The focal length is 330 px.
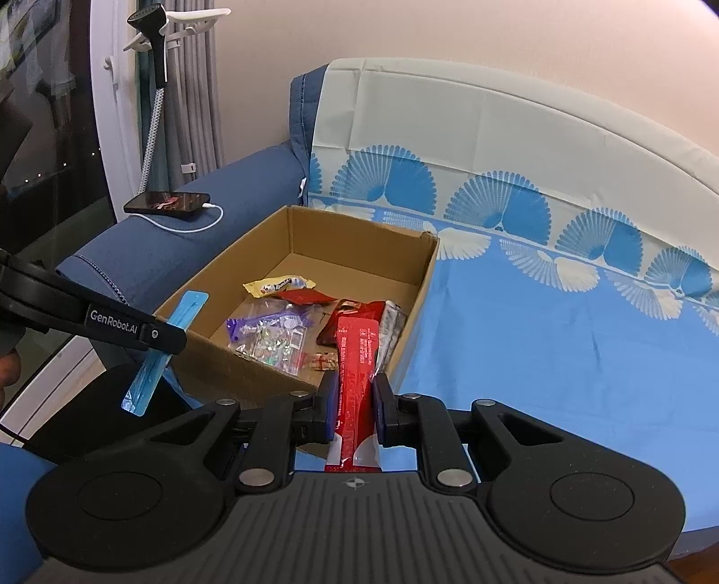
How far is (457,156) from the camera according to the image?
719 millimetres

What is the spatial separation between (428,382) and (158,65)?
98.2 cm

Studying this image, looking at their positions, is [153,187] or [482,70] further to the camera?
[153,187]

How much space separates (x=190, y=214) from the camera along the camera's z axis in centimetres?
48.4

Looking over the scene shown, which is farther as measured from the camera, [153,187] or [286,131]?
[286,131]

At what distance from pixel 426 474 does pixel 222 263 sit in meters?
0.45

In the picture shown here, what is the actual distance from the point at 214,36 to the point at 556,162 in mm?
1163

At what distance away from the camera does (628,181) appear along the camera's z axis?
591 mm

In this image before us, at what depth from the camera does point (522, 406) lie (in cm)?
41.4

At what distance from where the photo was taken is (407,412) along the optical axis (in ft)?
0.33

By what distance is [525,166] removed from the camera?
26.67 inches

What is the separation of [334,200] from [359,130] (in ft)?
0.64

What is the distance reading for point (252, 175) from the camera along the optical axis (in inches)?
26.58

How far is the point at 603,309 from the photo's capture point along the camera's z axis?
57.8cm

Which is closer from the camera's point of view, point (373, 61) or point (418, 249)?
point (418, 249)

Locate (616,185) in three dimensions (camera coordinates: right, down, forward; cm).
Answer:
(63.8, -28.5, 60.8)

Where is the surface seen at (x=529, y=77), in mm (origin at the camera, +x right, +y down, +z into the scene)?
(407, -530, 588)
